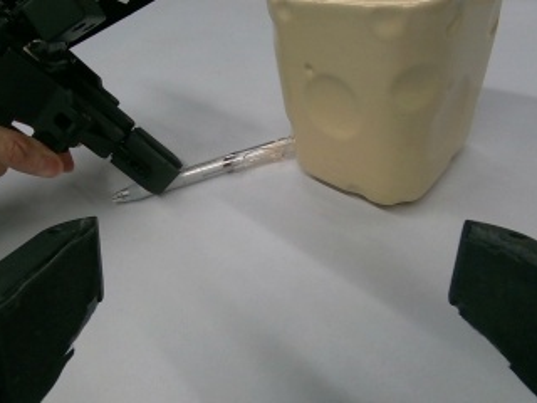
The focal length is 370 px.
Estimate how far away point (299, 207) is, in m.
0.213
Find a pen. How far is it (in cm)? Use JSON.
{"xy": [235, 160], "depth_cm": 25.0}
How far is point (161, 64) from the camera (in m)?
0.408
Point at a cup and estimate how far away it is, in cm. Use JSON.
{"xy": [378, 93], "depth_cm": 14.7}
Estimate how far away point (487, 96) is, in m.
0.233
